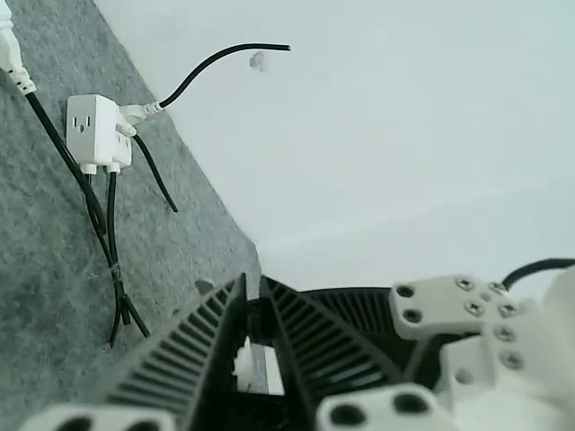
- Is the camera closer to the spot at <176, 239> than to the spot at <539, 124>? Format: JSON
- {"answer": true}
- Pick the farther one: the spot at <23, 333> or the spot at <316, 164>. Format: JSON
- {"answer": "spot at <316, 164>"}
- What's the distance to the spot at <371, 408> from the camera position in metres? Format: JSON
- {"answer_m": 0.072}
